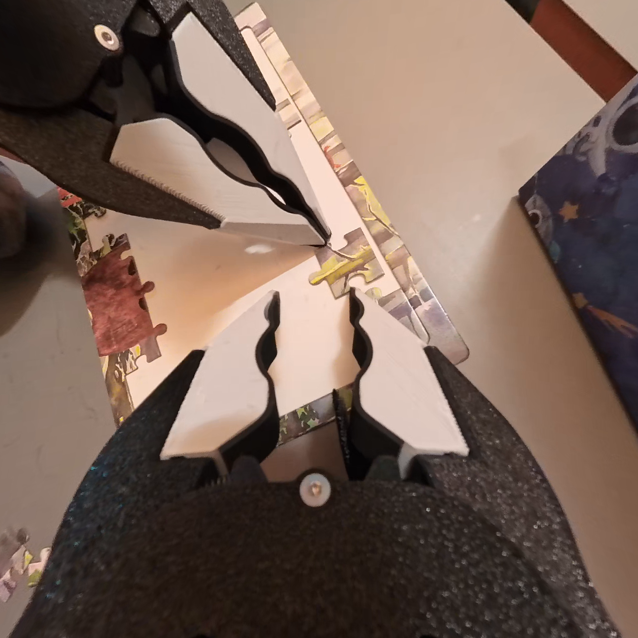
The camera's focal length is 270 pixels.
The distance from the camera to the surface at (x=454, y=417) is 6.9cm.
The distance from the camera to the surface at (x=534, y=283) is 13.5cm.
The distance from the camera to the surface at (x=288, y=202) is 14.6cm.
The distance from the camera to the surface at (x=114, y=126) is 8.8cm.
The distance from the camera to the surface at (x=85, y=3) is 7.7cm.
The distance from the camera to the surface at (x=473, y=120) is 15.6cm.
